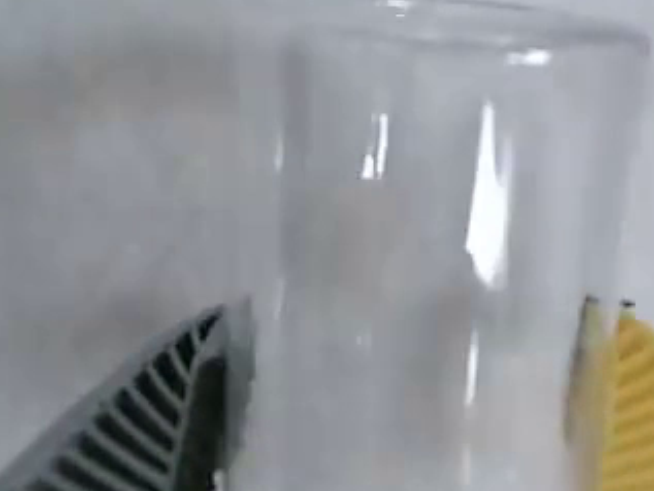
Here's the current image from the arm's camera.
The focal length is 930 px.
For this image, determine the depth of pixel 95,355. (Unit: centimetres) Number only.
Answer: 13.5
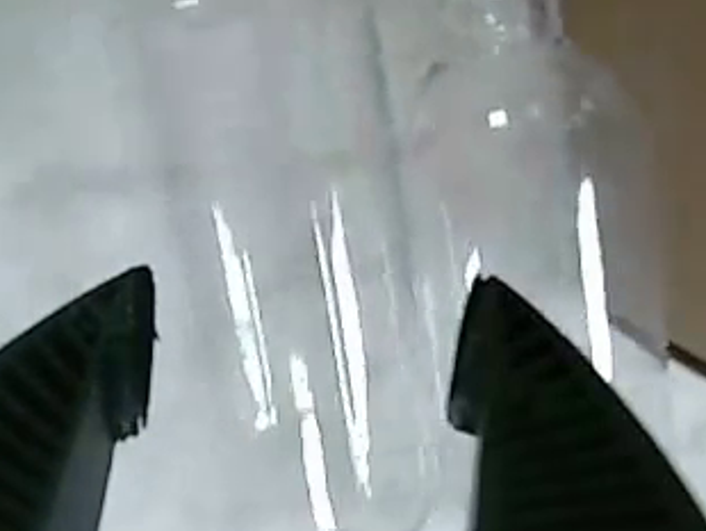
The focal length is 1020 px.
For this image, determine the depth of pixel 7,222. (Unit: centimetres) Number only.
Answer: 18.2
